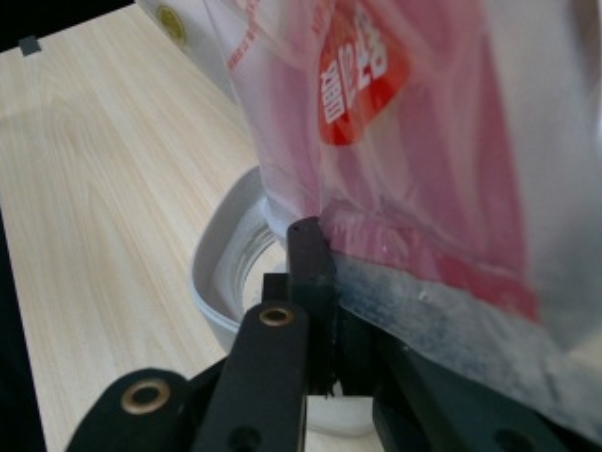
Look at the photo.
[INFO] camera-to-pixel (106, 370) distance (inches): 8.7
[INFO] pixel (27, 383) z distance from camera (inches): 12.4
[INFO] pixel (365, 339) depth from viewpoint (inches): 3.2
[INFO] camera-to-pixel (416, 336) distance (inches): 2.9
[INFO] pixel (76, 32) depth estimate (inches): 19.2
